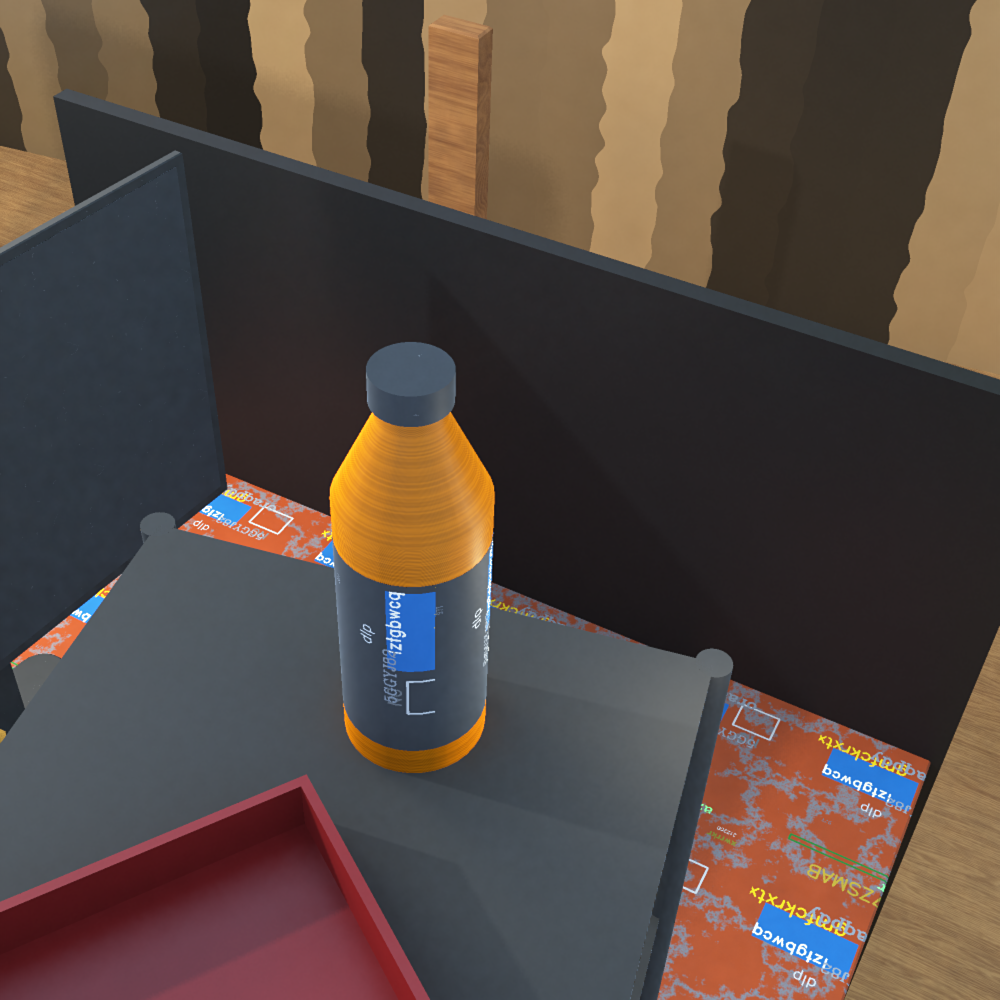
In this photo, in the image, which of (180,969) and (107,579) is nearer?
(180,969)

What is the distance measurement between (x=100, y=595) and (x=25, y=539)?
29.2 cm

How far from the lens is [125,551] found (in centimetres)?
130.2

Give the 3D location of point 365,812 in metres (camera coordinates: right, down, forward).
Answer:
(-0.054, 0.125, 0.550)

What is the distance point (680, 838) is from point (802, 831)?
0.627 m

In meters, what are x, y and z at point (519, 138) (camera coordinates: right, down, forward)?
(0.046, -0.858, 3.273)

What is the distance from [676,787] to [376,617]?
151 millimetres

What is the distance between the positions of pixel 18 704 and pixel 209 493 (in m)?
0.270

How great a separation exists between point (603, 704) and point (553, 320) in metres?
0.684

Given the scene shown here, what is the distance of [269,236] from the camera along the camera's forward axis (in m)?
1.340

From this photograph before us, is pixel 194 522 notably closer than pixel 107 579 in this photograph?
No

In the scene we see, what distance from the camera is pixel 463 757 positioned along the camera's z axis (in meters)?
0.572

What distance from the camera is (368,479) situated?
1.558 ft

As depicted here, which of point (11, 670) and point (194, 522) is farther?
point (194, 522)

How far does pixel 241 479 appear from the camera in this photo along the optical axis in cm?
160.1

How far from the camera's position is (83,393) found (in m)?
1.165

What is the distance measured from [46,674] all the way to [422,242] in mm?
568

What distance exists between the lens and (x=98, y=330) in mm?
1149

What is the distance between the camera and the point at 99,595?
1.461 m

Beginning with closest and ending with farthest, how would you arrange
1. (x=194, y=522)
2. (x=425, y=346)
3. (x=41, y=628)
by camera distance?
(x=425, y=346) < (x=41, y=628) < (x=194, y=522)

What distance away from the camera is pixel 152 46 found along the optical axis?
3.468m

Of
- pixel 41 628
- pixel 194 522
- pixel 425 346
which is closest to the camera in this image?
pixel 425 346

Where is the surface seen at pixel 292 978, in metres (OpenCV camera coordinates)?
(-0.074, 0.171, 0.494)
